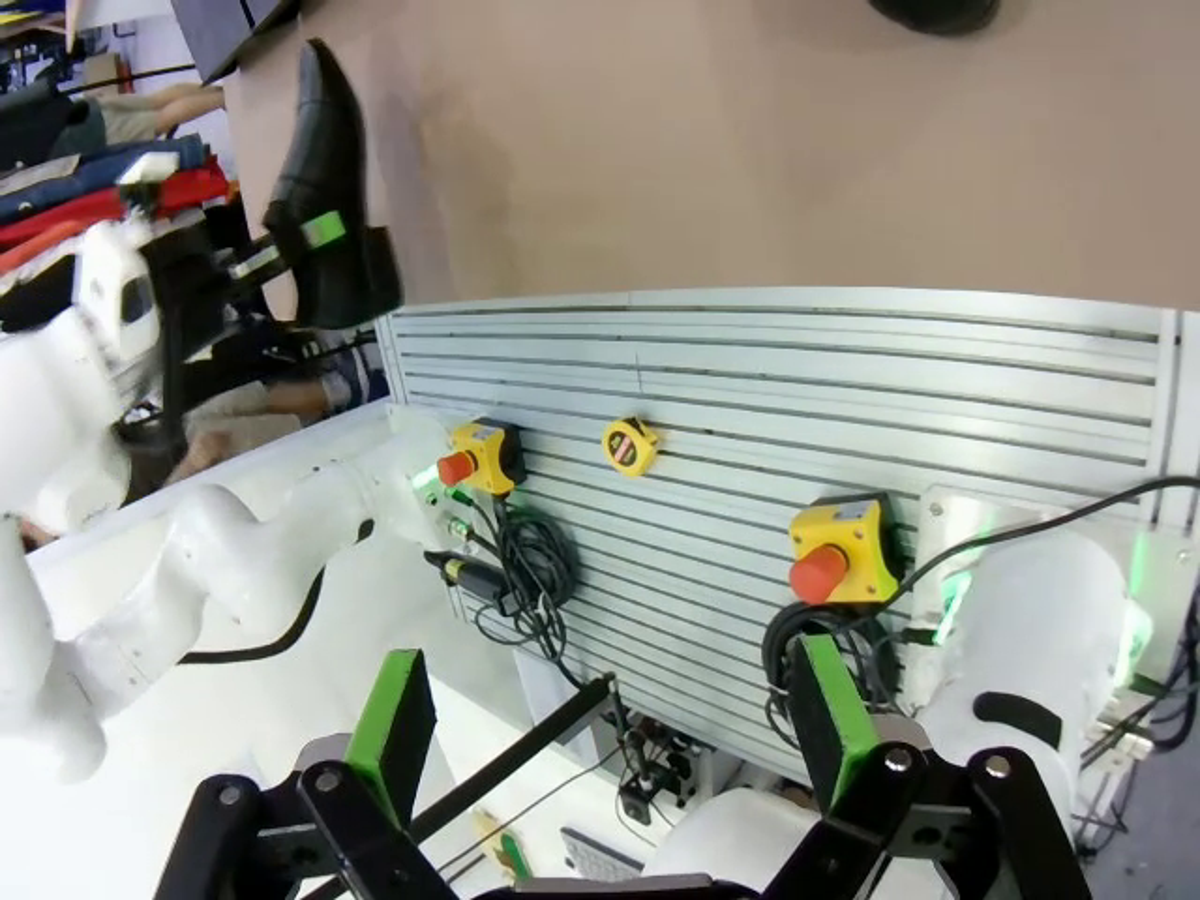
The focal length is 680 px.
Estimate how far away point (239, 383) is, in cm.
274.5
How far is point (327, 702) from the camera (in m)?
1.839
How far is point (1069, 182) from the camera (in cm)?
25.4
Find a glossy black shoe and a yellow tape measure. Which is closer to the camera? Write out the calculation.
Glossy black shoe: at (347, 280), depth ≈ 54.1 cm
Yellow tape measure: at (630, 445), depth ≈ 71.2 cm
Comparison: 54.1 < 71.2
Closer: glossy black shoe
